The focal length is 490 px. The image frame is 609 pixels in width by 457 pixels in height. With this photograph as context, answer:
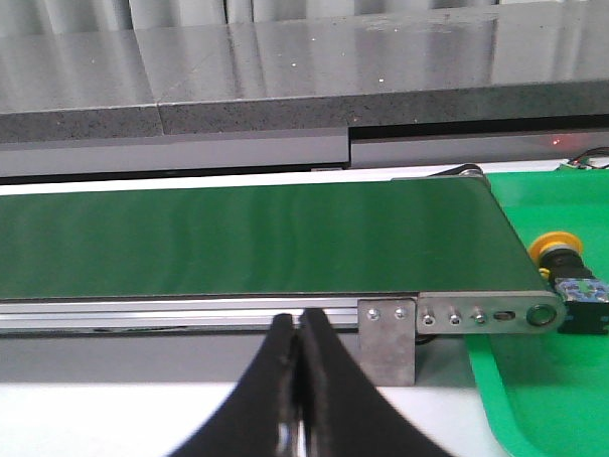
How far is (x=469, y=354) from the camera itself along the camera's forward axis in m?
0.304

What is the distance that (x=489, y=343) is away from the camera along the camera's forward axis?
0.308 meters

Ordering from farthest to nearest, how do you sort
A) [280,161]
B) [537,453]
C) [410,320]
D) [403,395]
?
1. [280,161]
2. [403,395]
3. [410,320]
4. [537,453]

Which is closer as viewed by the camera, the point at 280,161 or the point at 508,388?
the point at 508,388

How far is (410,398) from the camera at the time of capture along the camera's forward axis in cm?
31.6

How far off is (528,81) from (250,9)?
742 millimetres

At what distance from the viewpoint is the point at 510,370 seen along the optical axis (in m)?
0.324

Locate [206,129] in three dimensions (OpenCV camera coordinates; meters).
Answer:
(-0.116, -0.118, 0.584)

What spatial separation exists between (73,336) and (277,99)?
32.8 cm

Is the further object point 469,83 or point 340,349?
point 469,83

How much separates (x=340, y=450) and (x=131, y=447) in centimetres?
27.5

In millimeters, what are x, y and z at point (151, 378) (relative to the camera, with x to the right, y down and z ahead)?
(-105, 103, 342)

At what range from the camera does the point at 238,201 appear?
0.405 metres

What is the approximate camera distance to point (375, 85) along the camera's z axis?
58.0cm

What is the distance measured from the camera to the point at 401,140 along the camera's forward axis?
0.598 meters

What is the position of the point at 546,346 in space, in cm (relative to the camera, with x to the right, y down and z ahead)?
(16.2, 7.9, 34.1)

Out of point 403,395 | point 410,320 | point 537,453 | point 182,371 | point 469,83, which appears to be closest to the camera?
point 537,453

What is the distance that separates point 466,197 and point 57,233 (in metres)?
0.316

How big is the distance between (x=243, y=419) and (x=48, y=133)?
61.7cm

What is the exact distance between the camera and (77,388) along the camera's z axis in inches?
13.32

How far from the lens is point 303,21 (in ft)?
3.415

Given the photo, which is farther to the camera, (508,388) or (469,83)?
(469,83)

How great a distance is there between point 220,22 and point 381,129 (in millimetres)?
683
